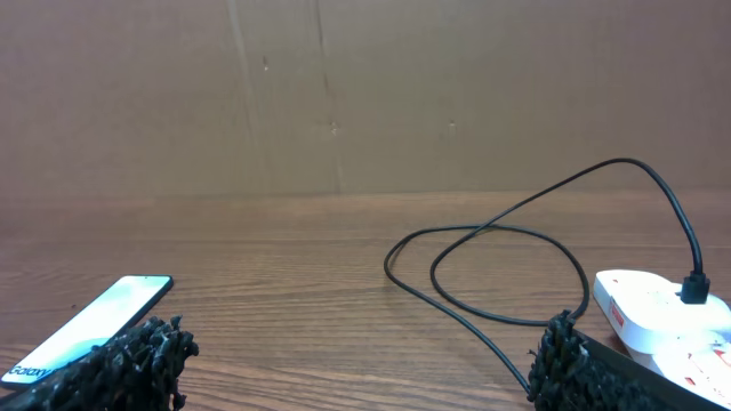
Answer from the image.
If someone who confuses left with right were asked to point at the object on the left here, which would they point at, the plug or the phone?
1: the phone 2: the plug
2
Using a camera frame where z increases straight out from the lens, is the z value of the phone smaller than that of the plug?
1: yes 2: no
2
If I tell the robot to shift its gripper leftward in the camera frame, will that help it reach the phone?
1: yes 2: no
1
Towing the plug and the phone away from the lens together, is the phone the trailing one?
1: yes 2: no
2
Is the plug neither right of the centre nor in the exact middle of the photo?
1: no 2: yes
1
